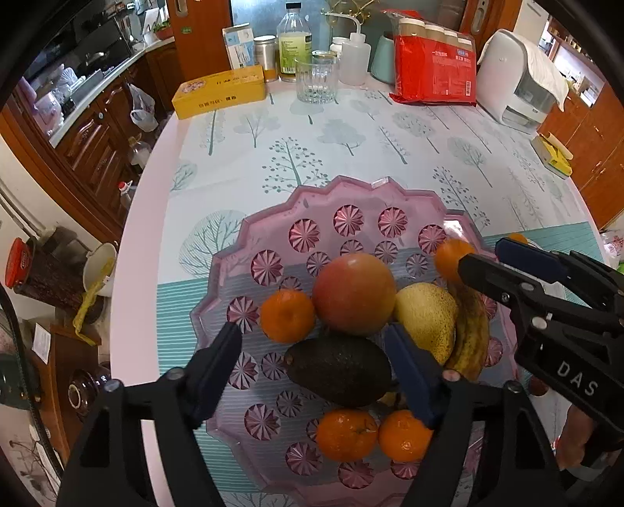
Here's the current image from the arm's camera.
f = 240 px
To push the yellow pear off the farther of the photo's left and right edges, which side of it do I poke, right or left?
right

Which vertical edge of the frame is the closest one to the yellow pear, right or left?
right

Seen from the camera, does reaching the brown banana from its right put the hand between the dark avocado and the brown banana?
no

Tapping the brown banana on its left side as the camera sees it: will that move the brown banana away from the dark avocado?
yes

